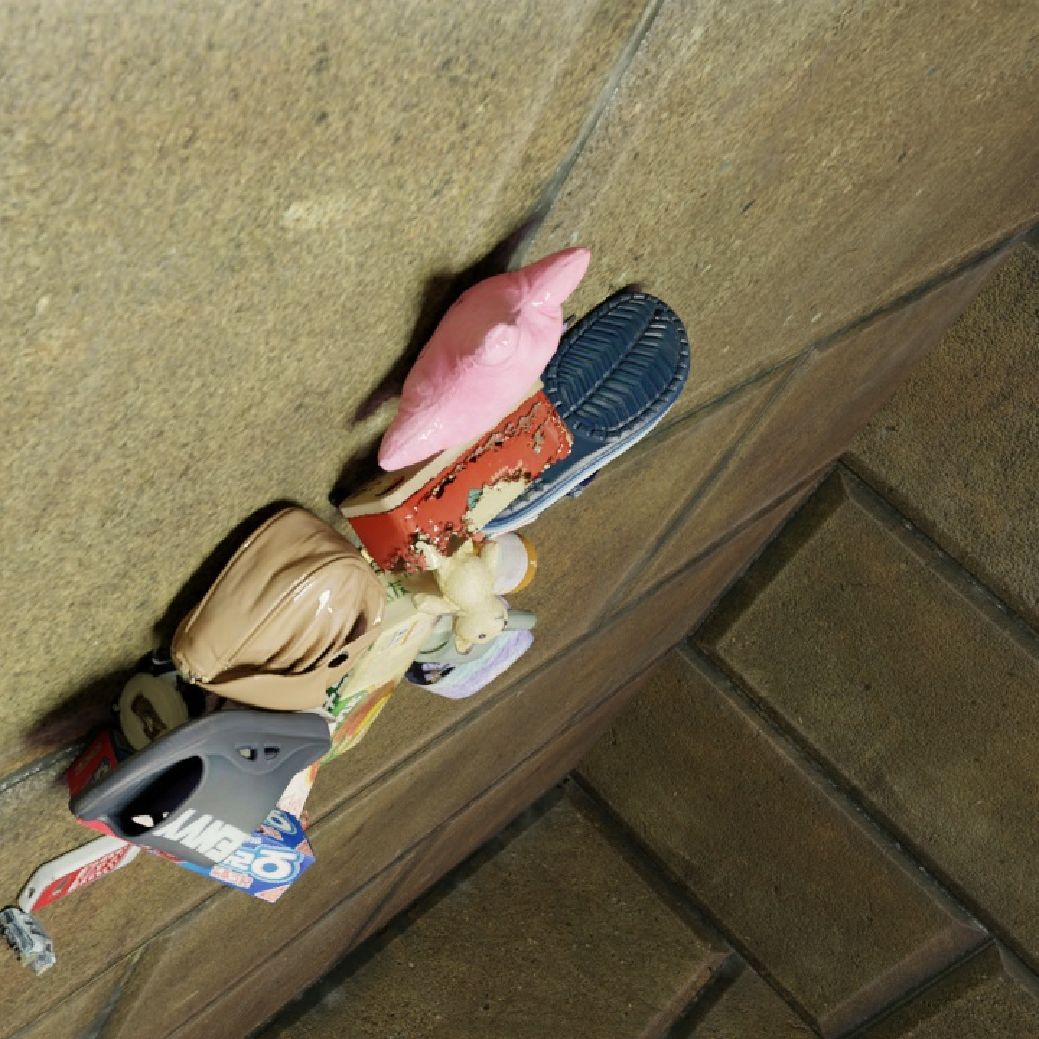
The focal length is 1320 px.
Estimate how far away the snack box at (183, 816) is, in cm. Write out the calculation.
Edges: (72, 765), (312, 763)
Actual size across the line of sight: about 18.9 cm
Size in the image = sqrt((312 - 72)^2 + (765 - 763)^2) = 240 px
Depth = focal length * actual size / size in the image = 1320 * 18.9 / 240 = 103.9 cm
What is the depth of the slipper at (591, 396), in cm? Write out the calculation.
Edges: (684, 327), (482, 531)
Actual size across the line of sight: about 23.9 cm
Size in the image = sqrt((684 - 482)^2 + (531 - 327)^2) = 287 px
Depth = focal length * actual size / size in the image = 1320 * 23.9 / 287 = 109.9 cm
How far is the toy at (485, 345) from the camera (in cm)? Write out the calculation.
Edges: (586, 248), (384, 470)
Actual size across the line of sight: about 20.3 cm
Size in the image = sqrt((586 - 384)^2 + (470 - 248)^2) = 300 px
Depth = focal length * actual size / size in the image = 1320 * 20.3 / 300 = 89.3 cm
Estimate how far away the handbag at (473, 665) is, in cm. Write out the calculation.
Edges: (506, 602), (447, 698)
Actual size across the line of sight: about 12.6 cm
Size in the image = sqrt((506 - 447)^2 + (698 - 602)^2) = 113 px
Depth = focal length * actual size / size in the image = 1320 * 12.6 / 113 = 147.2 cm
